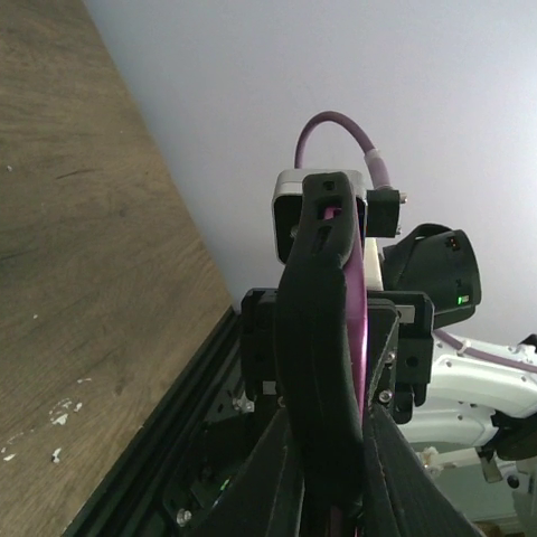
<question>Which way and how far, horizontally and vertically, to line the fingers up with the black case at (321, 336) in centimeters? Just the number. Positive means right and down.</question>
<answer>(-0.2, -3.5)</answer>
